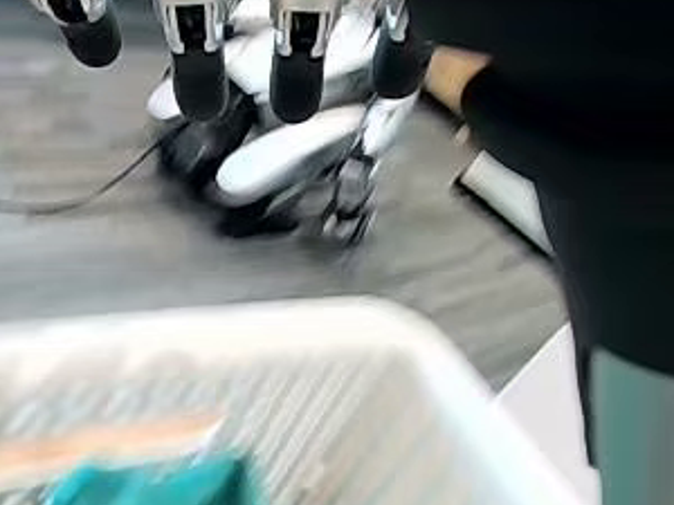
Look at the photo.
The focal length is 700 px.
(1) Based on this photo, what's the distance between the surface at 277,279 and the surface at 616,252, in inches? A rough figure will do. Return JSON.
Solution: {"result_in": 43}
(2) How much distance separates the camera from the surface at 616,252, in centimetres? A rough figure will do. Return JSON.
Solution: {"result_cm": 7}
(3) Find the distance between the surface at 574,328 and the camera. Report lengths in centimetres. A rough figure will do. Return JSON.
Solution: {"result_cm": 8}
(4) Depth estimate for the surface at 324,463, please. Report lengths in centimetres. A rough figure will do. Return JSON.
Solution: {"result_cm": 30}
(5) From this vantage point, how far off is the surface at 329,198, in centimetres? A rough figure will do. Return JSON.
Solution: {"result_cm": 119}
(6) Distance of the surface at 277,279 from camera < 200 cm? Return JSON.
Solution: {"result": true}
